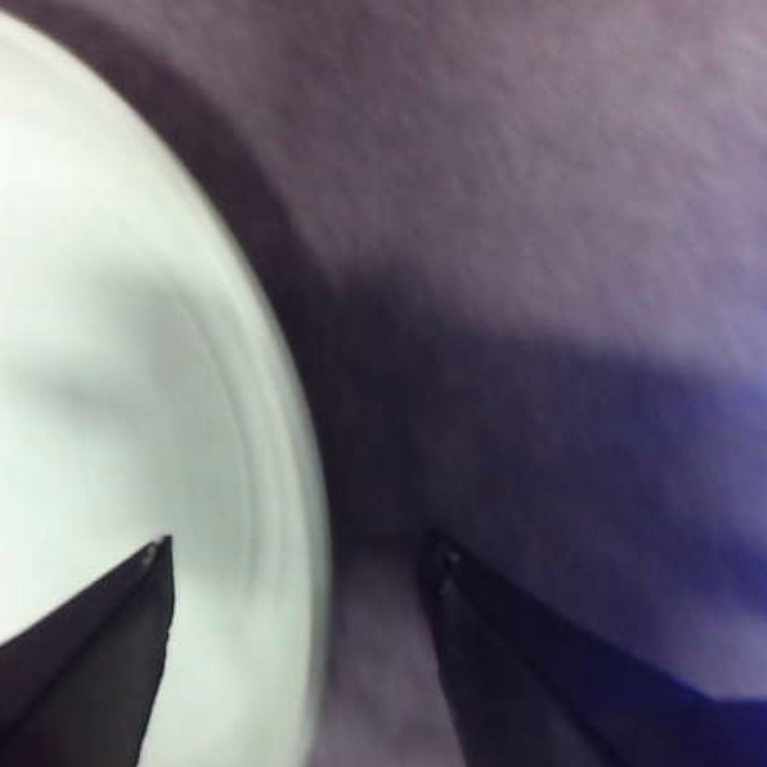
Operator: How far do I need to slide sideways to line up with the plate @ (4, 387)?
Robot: left 6.7 centimeters
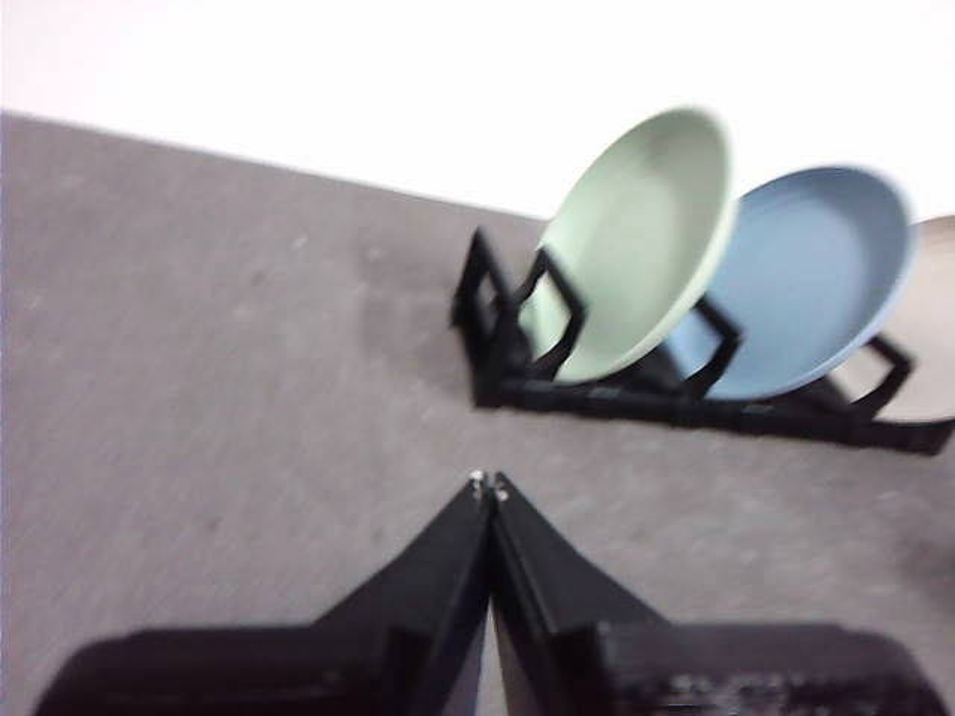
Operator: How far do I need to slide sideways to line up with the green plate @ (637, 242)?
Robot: right 10.7 centimeters
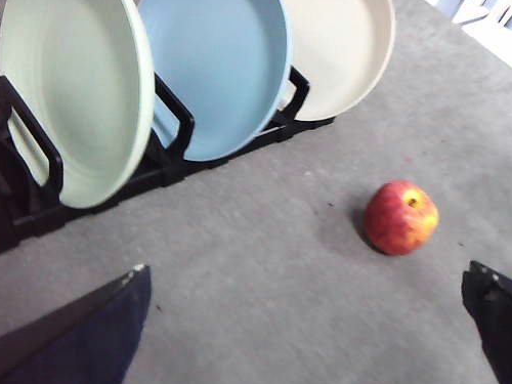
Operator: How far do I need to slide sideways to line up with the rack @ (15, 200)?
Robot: left 24.0 centimeters
